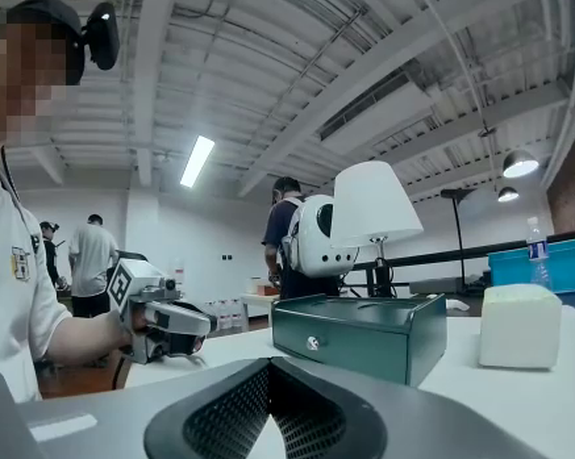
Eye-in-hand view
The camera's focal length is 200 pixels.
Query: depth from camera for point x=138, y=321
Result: 0.22 m
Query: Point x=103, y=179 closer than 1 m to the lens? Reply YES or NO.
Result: NO
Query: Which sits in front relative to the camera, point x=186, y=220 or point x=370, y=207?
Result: point x=370, y=207
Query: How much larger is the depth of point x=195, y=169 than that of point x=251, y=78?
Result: 0.60 m
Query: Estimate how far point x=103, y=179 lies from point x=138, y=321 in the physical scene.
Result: 4.26 m
